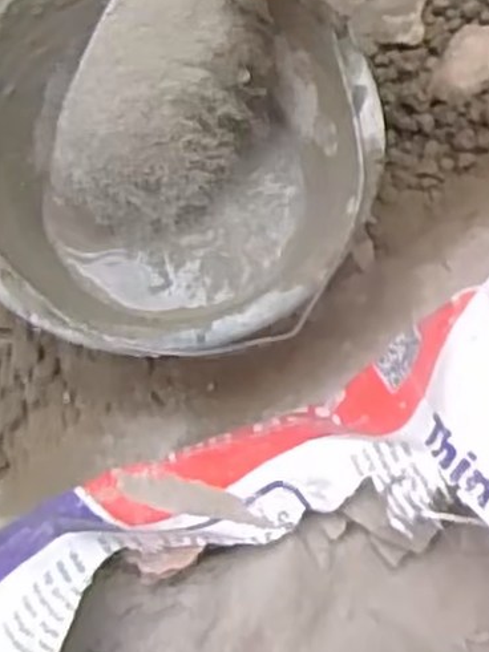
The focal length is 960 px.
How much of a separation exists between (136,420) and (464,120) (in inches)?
12.35

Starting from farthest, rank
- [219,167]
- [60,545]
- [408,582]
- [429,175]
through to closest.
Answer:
1. [429,175]
2. [219,167]
3. [408,582]
4. [60,545]

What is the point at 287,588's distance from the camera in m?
0.53

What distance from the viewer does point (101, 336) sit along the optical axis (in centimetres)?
50.7

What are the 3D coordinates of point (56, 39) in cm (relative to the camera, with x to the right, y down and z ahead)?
(-11.7, -17.8, 59.3)

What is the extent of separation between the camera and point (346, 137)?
0.58 m

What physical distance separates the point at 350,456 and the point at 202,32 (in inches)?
9.90

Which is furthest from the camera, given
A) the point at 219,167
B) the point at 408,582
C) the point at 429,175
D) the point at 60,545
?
the point at 429,175

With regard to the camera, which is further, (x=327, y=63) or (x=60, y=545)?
(x=327, y=63)

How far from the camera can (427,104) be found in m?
0.70

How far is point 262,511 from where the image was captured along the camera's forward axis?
52.4cm

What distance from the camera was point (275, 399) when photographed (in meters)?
0.63

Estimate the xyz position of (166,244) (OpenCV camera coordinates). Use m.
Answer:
(-0.050, -0.053, 0.631)

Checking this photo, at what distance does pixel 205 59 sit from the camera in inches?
21.79

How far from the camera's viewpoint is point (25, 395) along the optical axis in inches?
25.65

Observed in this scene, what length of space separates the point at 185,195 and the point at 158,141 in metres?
0.04

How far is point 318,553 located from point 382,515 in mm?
41

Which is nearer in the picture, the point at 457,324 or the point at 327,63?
the point at 457,324

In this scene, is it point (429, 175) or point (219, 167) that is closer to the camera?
point (219, 167)

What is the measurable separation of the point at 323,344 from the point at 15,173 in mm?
223

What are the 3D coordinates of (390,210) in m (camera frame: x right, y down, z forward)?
(0.103, -0.082, 0.677)

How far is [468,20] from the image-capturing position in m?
0.71

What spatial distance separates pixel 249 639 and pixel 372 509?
0.297 ft
